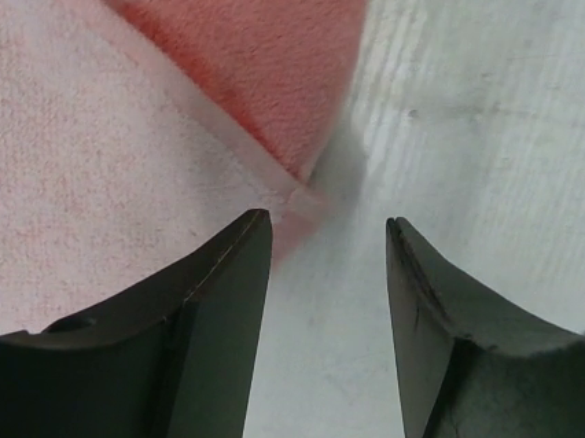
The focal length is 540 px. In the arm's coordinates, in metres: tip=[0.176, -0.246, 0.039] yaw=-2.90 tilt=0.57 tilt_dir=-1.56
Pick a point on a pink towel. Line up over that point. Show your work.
Pink towel: at (74, 162)
Spot straight below the gripper: (318, 190)
Offset right in the picture: about -0.073 m
Offset up in the picture: about 0.013 m
Picture right, in the arm's axes = (cos(yaw), sin(yaw)) = (cos(-2.90), sin(-2.90)) = (-0.971, -0.239)
Picture up, in the arm's axes = (-sin(yaw), cos(yaw)) = (0.239, -0.971)
Move = offset right * picture right + offset up * picture up = -0.073 * (-0.971, -0.239) + 0.013 * (0.239, -0.971) = (0.074, 0.005) m
New position = tip + move = (0.176, -0.246) + (0.074, 0.005) = (0.250, -0.241) m
Distance to move = sqrt(0.074^2 + 0.005^2) = 0.074 m
Lined up before moving (within 0.02 m)? 0.074 >= 0.02, so no
